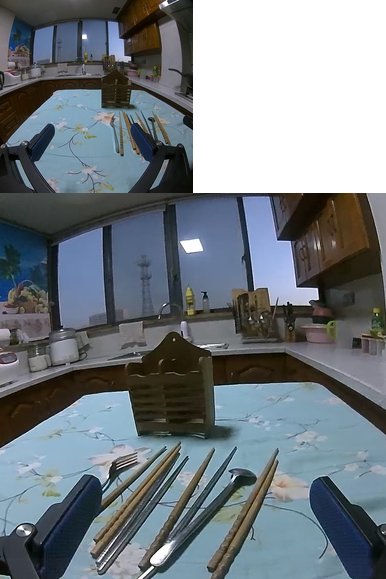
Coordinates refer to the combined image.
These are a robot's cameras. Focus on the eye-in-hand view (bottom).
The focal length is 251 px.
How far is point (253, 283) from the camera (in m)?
1.959
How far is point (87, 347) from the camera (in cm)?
211.0
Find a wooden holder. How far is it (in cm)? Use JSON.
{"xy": [170, 393], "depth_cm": 42.9}
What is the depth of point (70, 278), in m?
2.096
